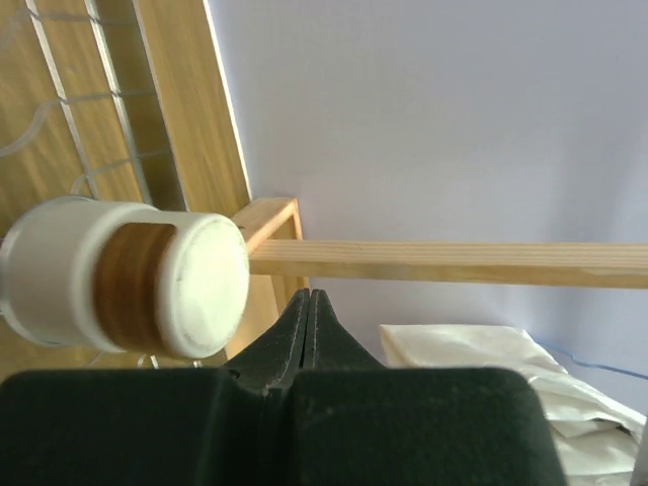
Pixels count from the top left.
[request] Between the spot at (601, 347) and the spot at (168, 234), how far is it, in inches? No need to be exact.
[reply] 20
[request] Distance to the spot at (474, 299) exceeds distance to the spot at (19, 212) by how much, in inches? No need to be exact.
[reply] 10
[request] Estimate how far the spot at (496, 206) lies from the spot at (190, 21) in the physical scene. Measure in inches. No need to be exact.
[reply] 14
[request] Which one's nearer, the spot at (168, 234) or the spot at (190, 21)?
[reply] spot at (168, 234)
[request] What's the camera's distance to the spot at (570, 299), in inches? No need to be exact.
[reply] 18
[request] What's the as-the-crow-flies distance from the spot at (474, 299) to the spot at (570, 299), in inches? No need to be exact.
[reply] 4
